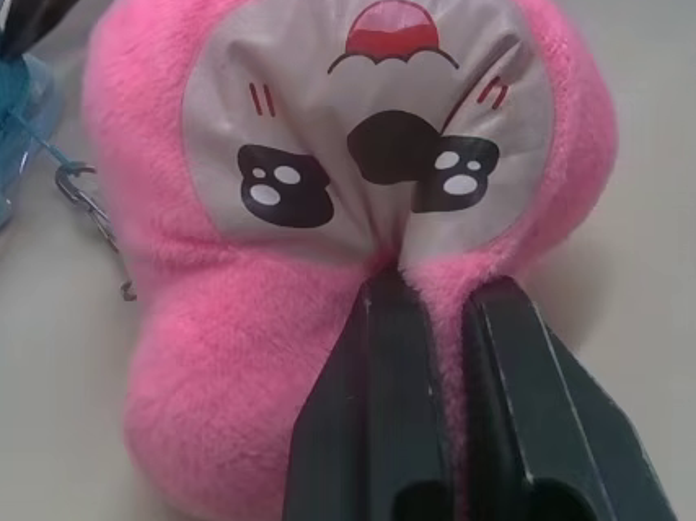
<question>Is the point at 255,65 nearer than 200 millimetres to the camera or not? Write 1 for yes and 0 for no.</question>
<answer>1</answer>
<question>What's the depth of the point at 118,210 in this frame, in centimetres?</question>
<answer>approx. 9.7 centimetres</answer>
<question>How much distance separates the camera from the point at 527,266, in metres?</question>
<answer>approx. 0.089 metres</answer>
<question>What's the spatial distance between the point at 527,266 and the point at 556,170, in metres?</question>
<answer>approx. 0.014 metres</answer>
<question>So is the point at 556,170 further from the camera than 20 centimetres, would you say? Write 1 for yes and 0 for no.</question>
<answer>0</answer>
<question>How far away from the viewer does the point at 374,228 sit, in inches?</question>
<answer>approx. 3.6 inches</answer>
